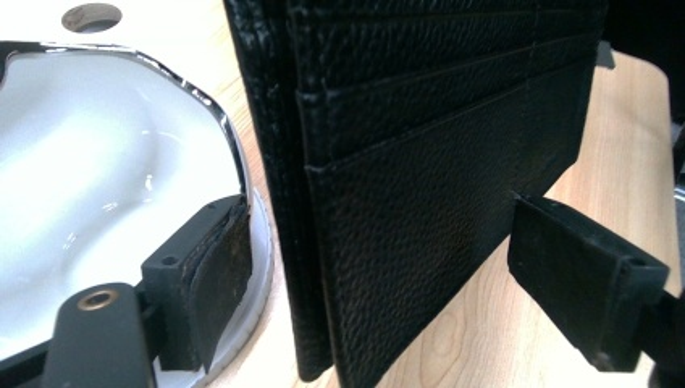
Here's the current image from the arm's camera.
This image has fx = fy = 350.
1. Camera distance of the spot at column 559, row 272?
8 centimeters.
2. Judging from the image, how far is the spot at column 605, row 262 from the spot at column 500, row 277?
16 centimeters.
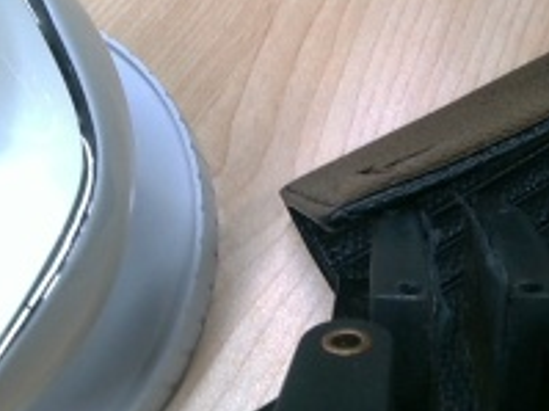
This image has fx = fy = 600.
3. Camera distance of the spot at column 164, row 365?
17 centimeters.
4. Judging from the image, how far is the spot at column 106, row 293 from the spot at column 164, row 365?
4 centimeters.
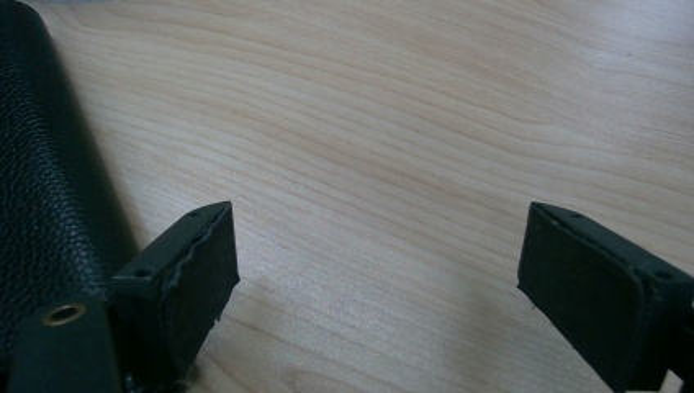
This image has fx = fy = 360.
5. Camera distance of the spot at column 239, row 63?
17 centimeters.
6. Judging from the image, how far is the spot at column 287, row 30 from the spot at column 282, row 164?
8 centimeters.
